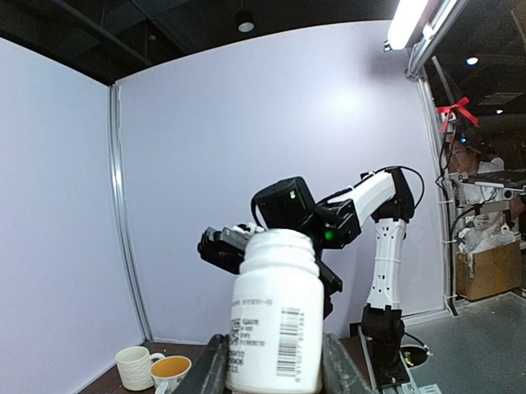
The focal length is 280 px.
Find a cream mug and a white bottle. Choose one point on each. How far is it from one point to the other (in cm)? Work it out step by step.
Cream mug: at (134, 360), depth ≈ 58.1 cm
White bottle: at (276, 323), depth ≈ 7.7 cm
Offset across the image ≈ 51.1 cm
Depth offset = 58.1 - 7.7 = 50.4 cm
Straight-line distance = √(offset across the image² + depth offset²) = √(51.1² + 50.4²) = 71.8 cm
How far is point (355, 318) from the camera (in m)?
0.749
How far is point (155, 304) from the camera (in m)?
0.884
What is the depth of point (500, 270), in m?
0.645
